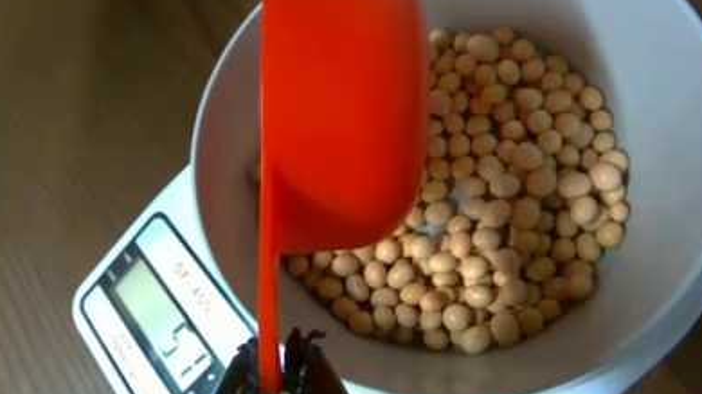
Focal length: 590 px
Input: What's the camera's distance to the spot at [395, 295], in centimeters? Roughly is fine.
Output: Approx. 16 centimeters.
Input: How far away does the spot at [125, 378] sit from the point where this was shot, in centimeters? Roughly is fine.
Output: Approx. 21 centimeters.
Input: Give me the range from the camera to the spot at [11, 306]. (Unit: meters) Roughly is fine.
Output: Approx. 0.25 meters.
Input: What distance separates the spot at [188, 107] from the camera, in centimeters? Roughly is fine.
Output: Approx. 26 centimeters.
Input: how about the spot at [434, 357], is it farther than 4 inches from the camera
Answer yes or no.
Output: Yes.
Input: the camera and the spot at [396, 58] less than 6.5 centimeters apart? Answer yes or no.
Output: No.
